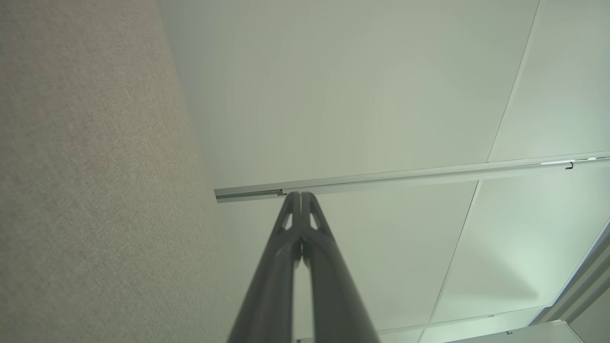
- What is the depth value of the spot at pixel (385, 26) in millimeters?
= 585
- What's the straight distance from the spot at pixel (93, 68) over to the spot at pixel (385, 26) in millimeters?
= 629
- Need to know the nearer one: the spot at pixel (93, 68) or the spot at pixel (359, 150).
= spot at pixel (93, 68)
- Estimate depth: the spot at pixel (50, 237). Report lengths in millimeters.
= 139
